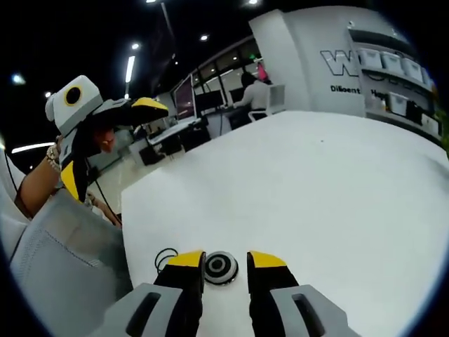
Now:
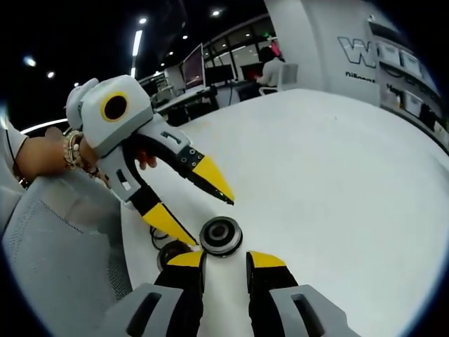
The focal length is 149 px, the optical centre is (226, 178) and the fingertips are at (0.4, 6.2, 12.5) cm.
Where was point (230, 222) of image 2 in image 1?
[226, 256]
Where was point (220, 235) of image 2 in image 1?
[219, 267]
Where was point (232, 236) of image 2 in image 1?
[229, 268]
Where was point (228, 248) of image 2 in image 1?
[227, 277]
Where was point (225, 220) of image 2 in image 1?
[222, 254]
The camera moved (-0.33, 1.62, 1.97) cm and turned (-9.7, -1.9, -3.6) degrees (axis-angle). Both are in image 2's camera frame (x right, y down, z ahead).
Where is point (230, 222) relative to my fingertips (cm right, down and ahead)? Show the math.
Match in image 1: (226, 256)
Lens distortion: small
Without the rotation = (226, 256) rotated by (9.7, 1.9, 3.6) degrees = (227, 226)
Shift in y = 226 − 222 = 4 px, too small to triangulate
Depth ≈ 14.5 cm
Right of the camera = (x − centre x) × depth / focal length = (230 − 226) × 14.5 / 149 = 0.4 cm
Down from the camera = (y − centre y) × depth / focal length = (222 − 178) × 14.5 / 149 = 4.3 cm
Offset = (right, down, depth) − fingertips = (0.4, 4.3, 14.5) − (0.4, 6.2, 12.5) = (0.0, -1.9, 2.0) cm
Would closing now pinch that exact spot? no
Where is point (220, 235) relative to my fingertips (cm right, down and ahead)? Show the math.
Match in image 1: (219, 267)
Lens distortion: too large to triangulate
Depth ≈ 13.6 cm
Right of the camera ≈ -0.6 cm
Down from the camera ≈ 5.5 cm
Offset = (right, down, depth) − fingertips = (-0.6, 5.5, 13.6) − (0.4, 6.2, 12.5) = (-1.0, -0.7, 1.1) cm
Would closing now pinch that exact spot? maybe
